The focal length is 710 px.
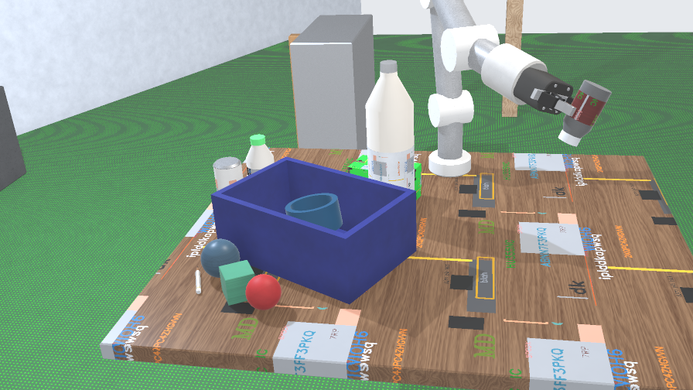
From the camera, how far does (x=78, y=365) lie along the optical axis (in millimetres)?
2073

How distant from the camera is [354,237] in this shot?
1.09m

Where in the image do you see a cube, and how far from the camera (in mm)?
(235, 281), 1127 mm

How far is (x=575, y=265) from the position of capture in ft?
3.92

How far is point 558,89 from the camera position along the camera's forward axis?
3.444 ft

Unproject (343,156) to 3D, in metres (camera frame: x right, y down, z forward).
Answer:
(-0.008, -0.091, 1.682)

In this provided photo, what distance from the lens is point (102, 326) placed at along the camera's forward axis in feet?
7.36

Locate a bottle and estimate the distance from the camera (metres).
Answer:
(584, 112), 1.001 metres

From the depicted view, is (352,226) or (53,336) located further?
(53,336)

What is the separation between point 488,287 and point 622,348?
0.23 meters

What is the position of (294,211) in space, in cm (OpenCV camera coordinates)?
(-9.0, 2.9, 121.6)

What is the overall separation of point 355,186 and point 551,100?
40.9 cm

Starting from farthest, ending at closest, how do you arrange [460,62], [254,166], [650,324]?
[254,166] > [460,62] > [650,324]

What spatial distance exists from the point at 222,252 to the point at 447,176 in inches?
22.67

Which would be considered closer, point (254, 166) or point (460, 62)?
point (460, 62)

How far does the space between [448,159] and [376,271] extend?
459 millimetres

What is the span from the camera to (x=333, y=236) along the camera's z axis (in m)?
1.09

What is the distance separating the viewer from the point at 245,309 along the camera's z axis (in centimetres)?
113.0

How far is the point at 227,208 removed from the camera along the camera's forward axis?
4.032 ft
